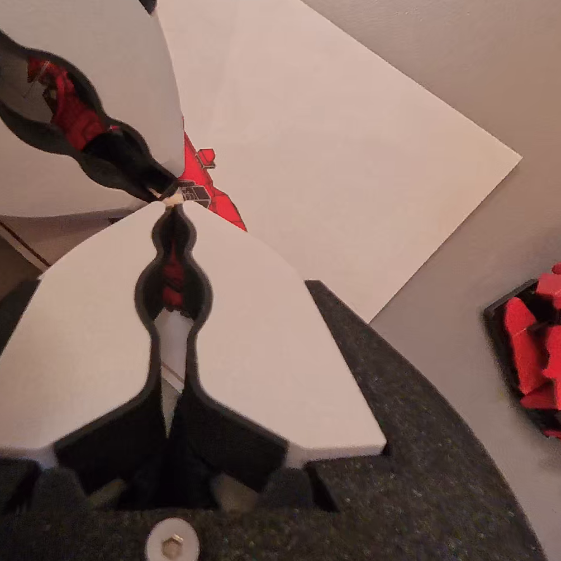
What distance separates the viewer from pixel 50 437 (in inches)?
2.42

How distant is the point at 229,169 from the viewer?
148mm

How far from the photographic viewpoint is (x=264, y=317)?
0.293 ft

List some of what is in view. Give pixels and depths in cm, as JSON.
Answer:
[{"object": "booklet", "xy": [312, 108], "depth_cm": 14.6}]

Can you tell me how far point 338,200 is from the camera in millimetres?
151

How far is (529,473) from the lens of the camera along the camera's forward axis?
0.541 ft

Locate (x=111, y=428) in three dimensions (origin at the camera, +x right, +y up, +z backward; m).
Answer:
(-0.026, -0.022, -0.065)

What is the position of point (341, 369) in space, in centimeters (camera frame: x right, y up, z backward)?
(0.9, -1.4, -8.3)

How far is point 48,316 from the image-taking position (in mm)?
79

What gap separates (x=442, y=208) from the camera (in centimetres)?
15.2

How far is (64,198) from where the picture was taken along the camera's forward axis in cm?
10.9
